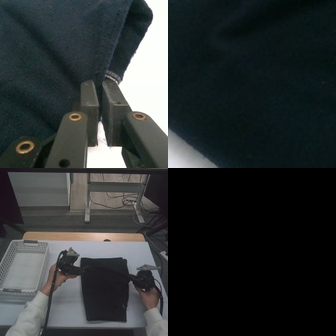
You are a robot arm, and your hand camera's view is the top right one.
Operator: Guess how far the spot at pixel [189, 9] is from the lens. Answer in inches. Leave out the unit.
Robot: 9.0
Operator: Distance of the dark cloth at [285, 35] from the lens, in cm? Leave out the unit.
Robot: 22.0
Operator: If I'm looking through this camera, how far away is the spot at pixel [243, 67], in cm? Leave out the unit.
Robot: 20.3
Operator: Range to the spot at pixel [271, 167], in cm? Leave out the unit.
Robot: 18.3
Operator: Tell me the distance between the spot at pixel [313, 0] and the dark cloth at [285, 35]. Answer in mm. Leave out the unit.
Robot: 45
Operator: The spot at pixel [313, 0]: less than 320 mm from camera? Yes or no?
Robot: Yes
